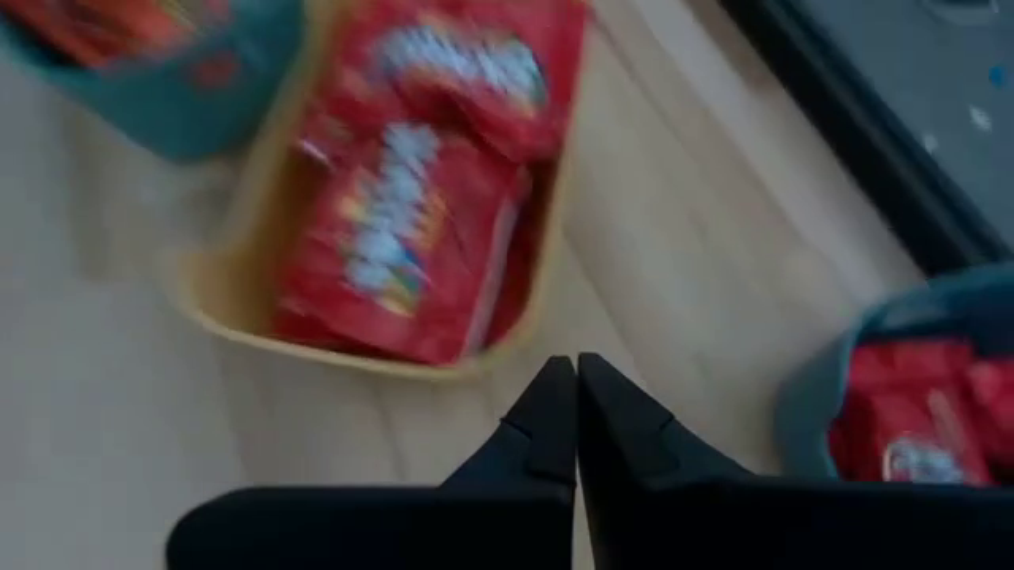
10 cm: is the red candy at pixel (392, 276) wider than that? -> no
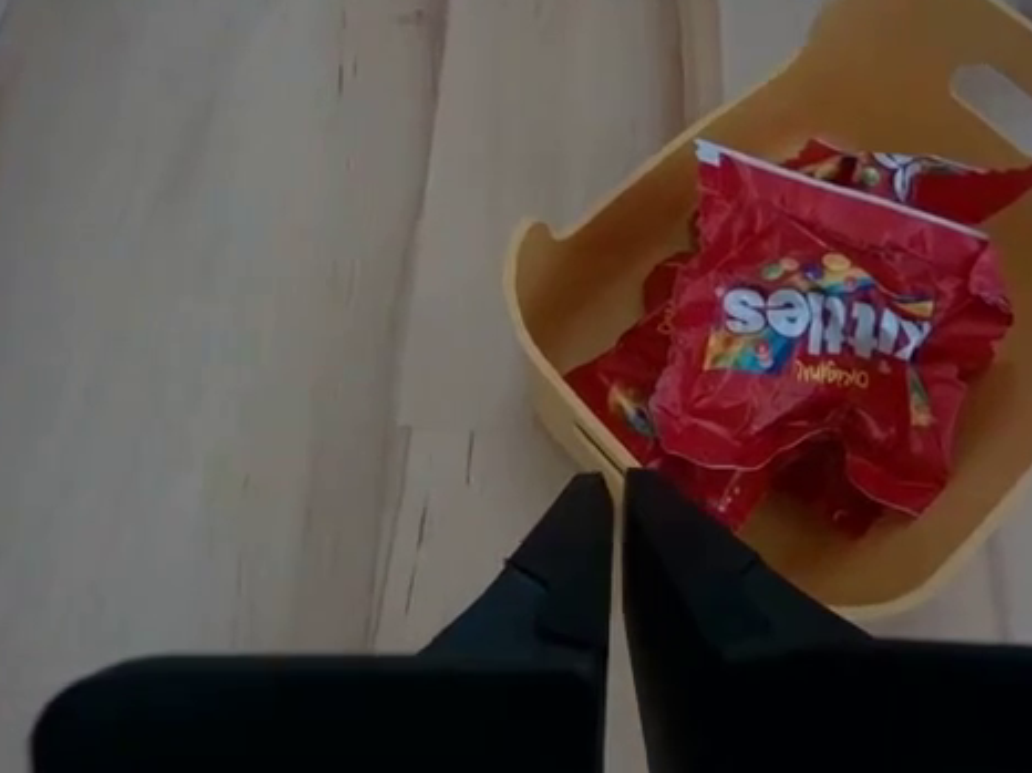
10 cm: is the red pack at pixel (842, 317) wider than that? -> no
